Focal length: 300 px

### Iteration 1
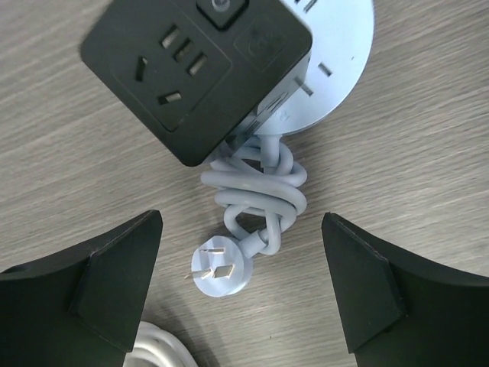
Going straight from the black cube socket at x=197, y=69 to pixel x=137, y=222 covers 66mm.
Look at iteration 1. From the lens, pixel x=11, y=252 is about 226mm away.
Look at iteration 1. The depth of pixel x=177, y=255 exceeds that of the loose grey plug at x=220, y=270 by 33mm.

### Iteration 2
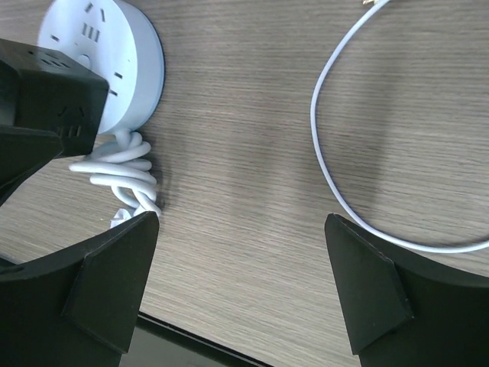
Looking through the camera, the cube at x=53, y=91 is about 174mm away.
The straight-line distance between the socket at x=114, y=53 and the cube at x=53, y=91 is 49mm.
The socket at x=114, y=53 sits 200mm from the camera.

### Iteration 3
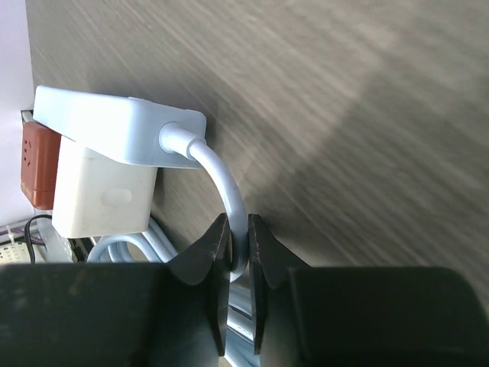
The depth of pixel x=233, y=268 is 126mm.
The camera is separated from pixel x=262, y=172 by 138mm.
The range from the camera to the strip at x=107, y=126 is 130mm.

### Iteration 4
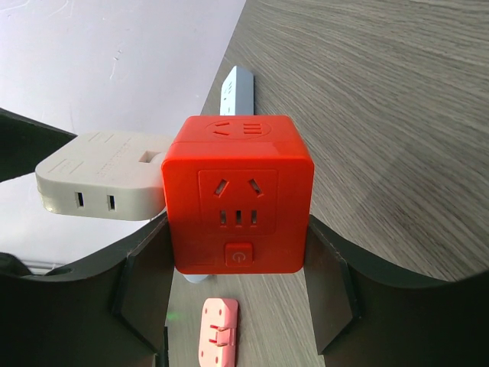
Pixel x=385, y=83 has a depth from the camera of 187mm.
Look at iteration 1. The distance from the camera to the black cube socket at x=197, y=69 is 94mm.
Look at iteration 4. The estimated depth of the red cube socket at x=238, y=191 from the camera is 116mm.
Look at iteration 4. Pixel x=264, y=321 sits 243mm from the camera.
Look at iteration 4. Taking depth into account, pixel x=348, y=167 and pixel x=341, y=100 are 55mm apart.
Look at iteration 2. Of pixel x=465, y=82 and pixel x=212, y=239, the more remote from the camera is pixel x=212, y=239.
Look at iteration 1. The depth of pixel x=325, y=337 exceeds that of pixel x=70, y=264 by 123mm.
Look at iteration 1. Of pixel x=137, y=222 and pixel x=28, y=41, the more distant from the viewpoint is pixel x=28, y=41.
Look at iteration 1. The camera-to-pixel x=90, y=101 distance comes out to 198mm.
